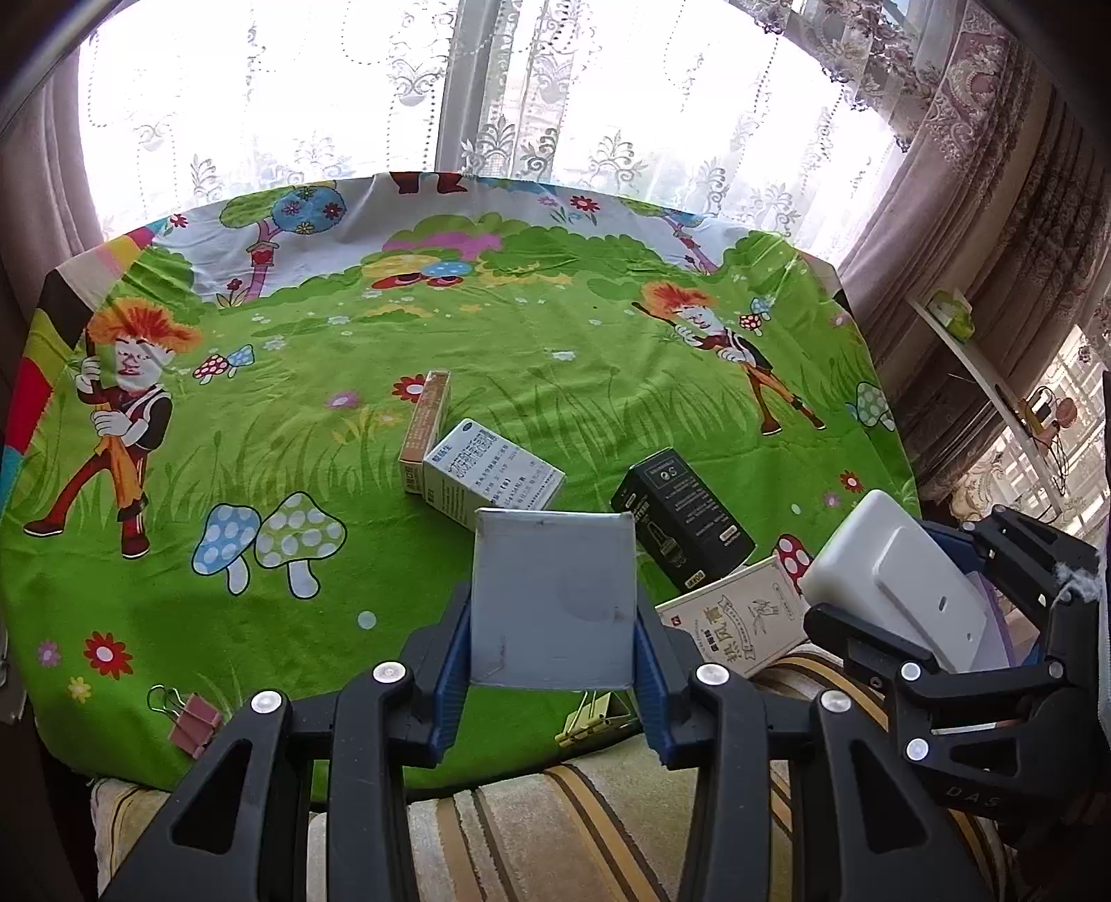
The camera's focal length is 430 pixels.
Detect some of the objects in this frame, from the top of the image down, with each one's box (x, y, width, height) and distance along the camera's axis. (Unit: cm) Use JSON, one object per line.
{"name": "beige box", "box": [399, 370, 52, 125], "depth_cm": 24.0}
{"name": "beige box", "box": [424, 419, 141, 111], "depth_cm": 22.2}
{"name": "black box", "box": [611, 448, 144, 144], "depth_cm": 22.5}
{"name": "beige box", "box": [657, 557, 150, 120], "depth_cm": 18.7}
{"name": "yellow binder clip", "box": [555, 690, 80, 57], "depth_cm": 17.2}

